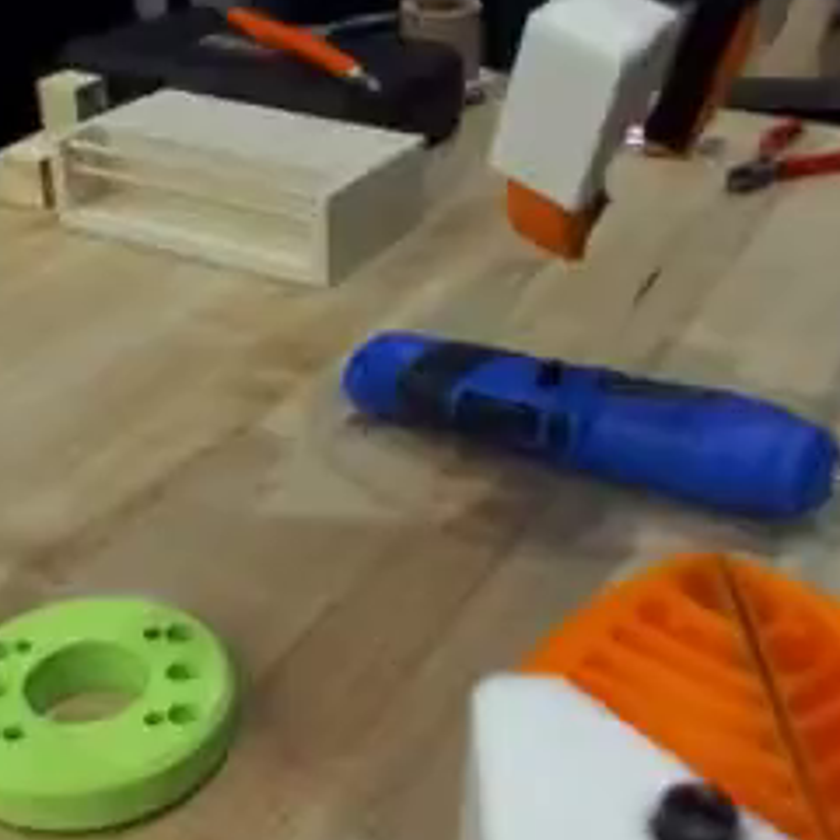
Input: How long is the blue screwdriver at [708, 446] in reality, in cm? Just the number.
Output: 20.2
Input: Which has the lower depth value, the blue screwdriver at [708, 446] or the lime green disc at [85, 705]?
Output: lime green disc
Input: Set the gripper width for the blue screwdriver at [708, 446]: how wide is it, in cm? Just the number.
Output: 4.2
